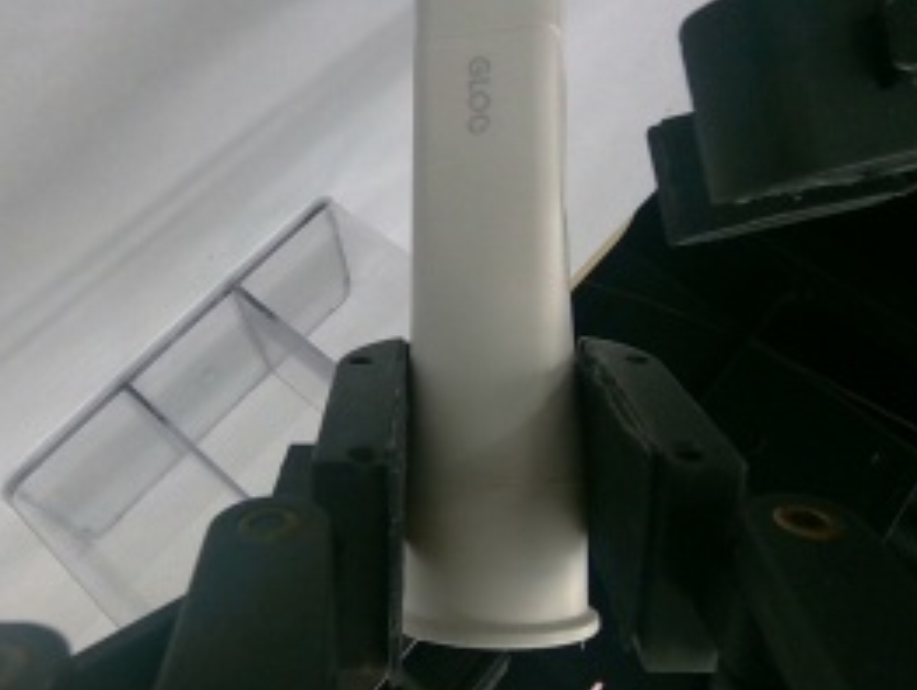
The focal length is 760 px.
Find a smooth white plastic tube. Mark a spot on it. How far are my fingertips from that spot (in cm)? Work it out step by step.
Where the fingertips would meet: at (482, 404), depth ≈ 11.2 cm
Smooth white plastic tube: at (488, 292), depth ≈ 8.7 cm
Ahead = object depth − fingertip depth = 8.7 − 11.2 = -2.5 cm
Right of the fingertips ≈ -0.1 cm
Down from the fingertips ≈ -1.4 cm
Distance = √(ahead² + right² + down²) = √((-2.5)² + (-0.1)² + (-1.4)²) = 2.9 cm
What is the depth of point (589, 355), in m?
0.086
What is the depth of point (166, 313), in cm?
20.8
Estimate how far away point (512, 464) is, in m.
0.087
